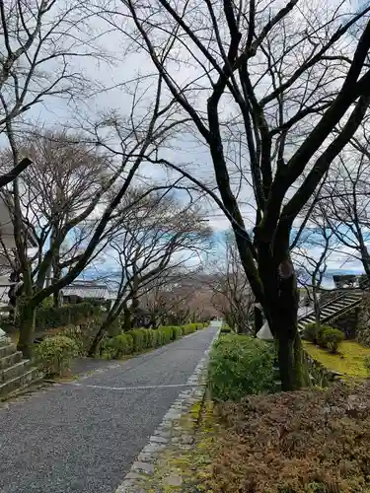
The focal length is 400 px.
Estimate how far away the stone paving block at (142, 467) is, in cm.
369.8
